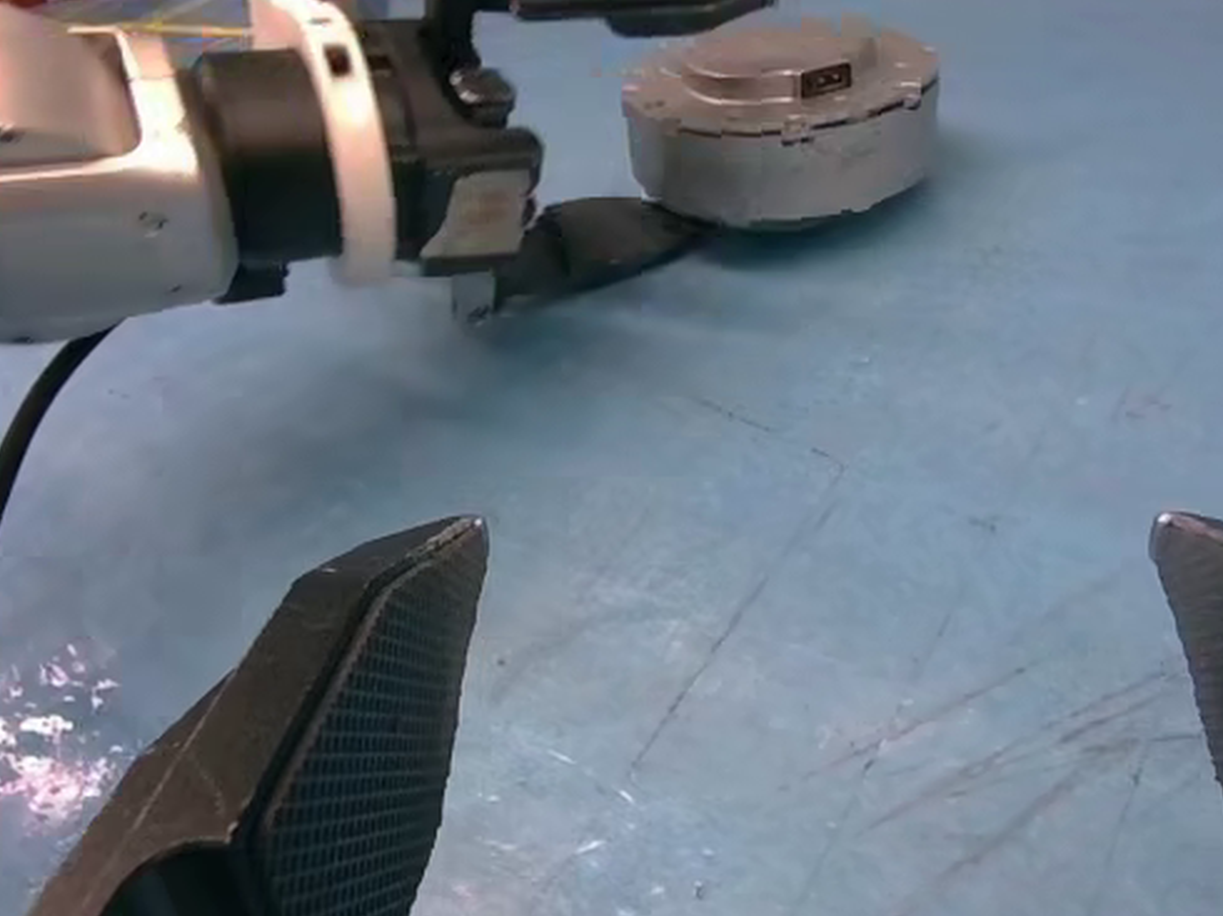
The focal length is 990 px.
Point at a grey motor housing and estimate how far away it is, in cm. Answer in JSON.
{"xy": [802, 123], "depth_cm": 26.2}
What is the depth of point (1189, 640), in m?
0.10
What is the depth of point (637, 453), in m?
0.23
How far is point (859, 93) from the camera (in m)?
0.27
